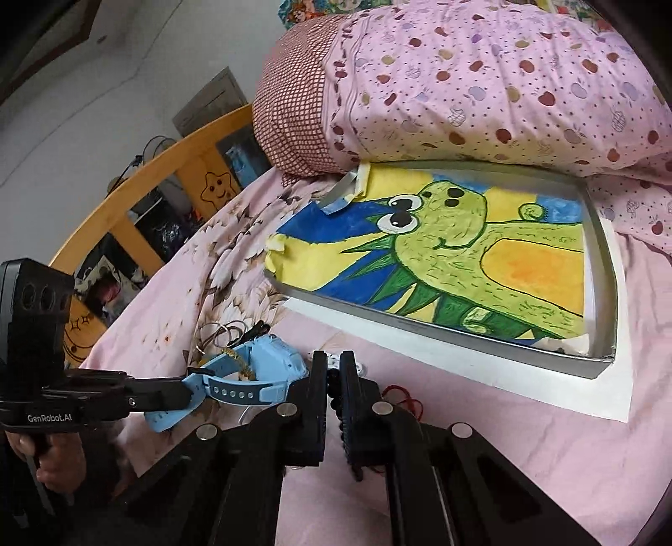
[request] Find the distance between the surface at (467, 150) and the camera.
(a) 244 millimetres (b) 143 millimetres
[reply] a
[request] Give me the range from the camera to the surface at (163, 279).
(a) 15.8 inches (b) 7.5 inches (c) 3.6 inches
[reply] a
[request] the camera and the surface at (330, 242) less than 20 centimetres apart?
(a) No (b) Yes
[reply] a
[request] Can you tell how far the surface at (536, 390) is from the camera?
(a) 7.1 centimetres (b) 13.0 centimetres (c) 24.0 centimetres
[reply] b
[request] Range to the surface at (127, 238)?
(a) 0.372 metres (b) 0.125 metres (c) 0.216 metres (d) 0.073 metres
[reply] a
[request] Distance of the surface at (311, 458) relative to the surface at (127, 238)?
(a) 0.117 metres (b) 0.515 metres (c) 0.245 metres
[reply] b
